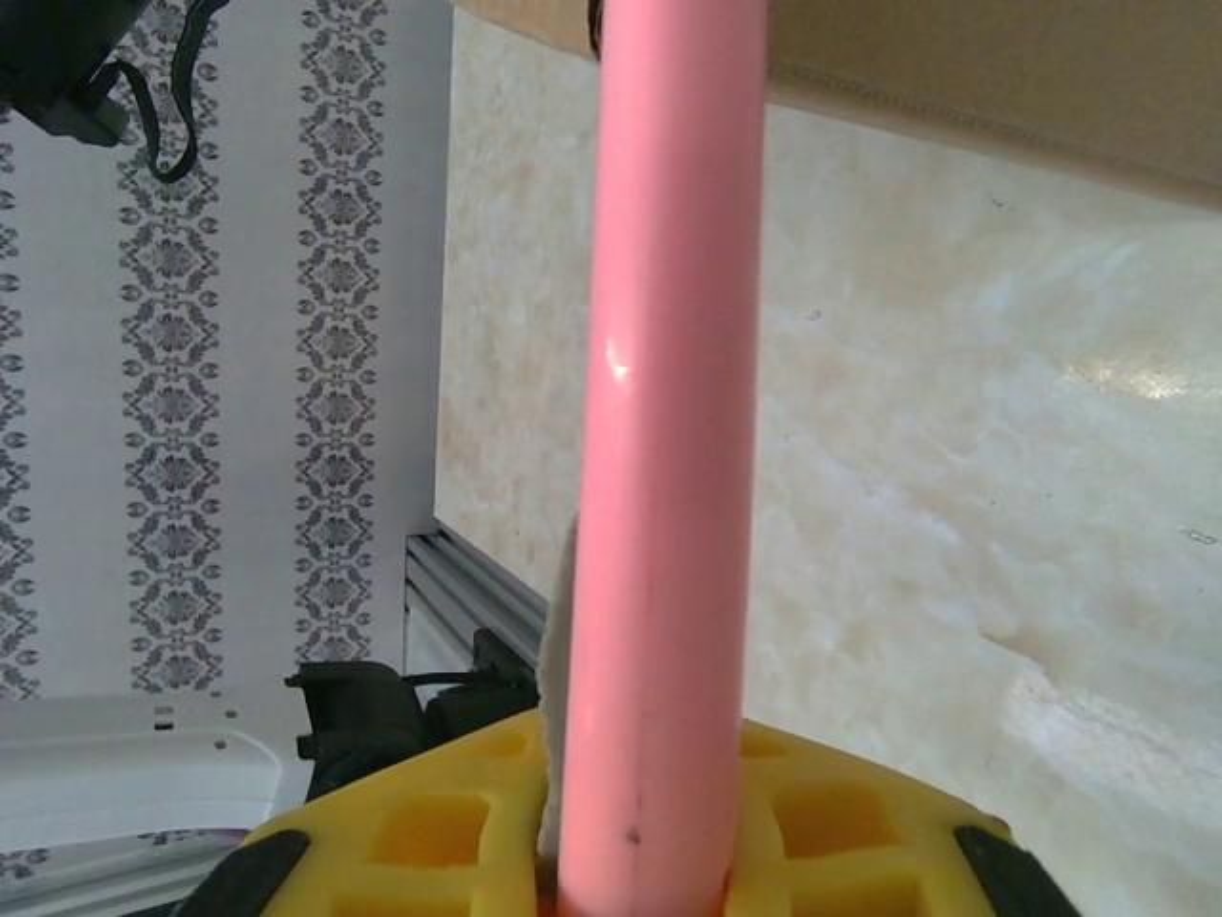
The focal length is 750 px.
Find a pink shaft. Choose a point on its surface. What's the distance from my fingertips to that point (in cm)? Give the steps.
Where the fingertips would meet: pixel (616, 750), depth ≈ 9.3 cm
Pink shaft: pixel (655, 692), depth ≈ 5.7 cm
Ahead = object depth - fingertip depth = 5.7 - 9.3 = -3.6 cm
Right of the fingertips ≈ 0.3 cm
Down from the fingertips ≈ -1.8 cm
Distance = sqrt(ahead^2 + right^2 + down^2) = sqrt((-3.6)^2 + 0.3^2 + (-1.8)^2) = 4.0 cm
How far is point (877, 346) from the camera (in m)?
0.248
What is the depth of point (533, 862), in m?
0.061
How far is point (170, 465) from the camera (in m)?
0.631
